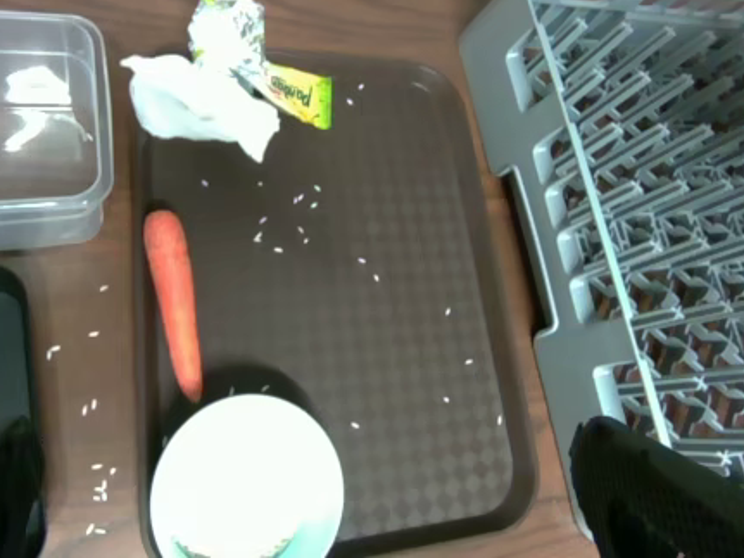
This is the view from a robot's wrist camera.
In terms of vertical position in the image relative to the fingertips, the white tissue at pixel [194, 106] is further up.
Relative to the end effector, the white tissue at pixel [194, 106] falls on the left.
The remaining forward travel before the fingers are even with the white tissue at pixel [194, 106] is 378mm.
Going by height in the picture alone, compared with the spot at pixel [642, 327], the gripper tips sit lower.
